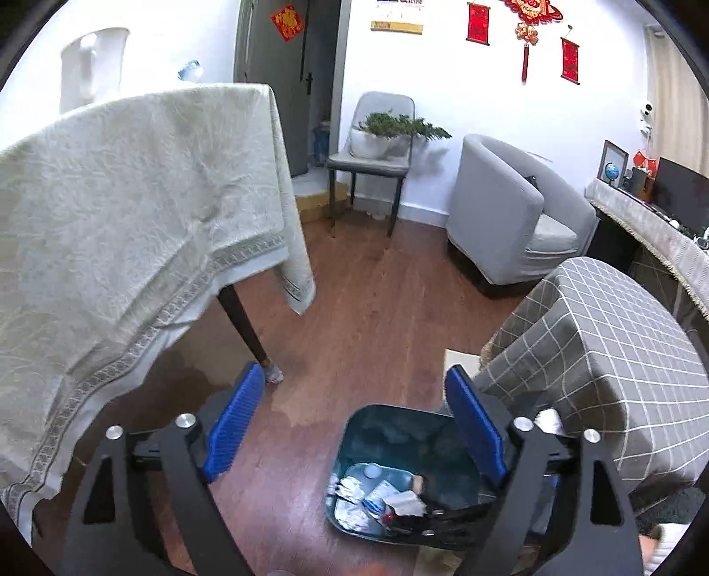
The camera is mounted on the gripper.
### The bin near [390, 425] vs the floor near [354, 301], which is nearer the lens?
bin

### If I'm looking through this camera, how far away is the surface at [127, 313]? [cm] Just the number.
20.2

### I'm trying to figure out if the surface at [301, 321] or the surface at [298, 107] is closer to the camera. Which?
surface at [301, 321]

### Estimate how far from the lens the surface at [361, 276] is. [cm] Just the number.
120.2

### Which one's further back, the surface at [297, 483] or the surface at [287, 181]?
surface at [297, 483]

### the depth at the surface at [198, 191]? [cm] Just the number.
26.9

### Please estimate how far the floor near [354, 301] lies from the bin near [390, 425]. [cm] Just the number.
64.8

